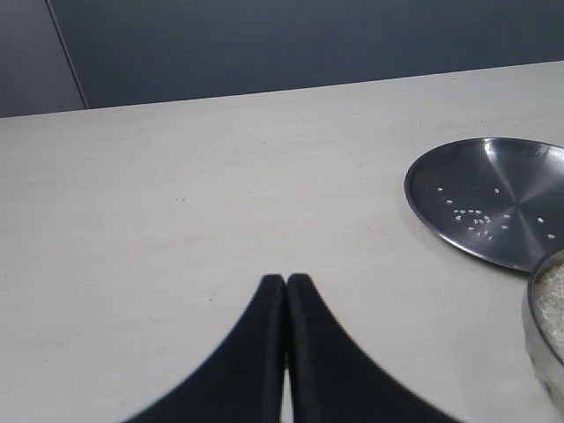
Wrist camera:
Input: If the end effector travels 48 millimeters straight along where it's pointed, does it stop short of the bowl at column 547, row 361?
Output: Yes
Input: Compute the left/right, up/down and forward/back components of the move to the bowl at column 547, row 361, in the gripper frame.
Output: It's 137 millimeters right, 90 millimeters down and 81 millimeters forward.
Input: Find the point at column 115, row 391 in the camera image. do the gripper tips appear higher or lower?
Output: In the camera image, the gripper tips appear higher than the point at column 115, row 391.
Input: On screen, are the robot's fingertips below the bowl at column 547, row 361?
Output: No.
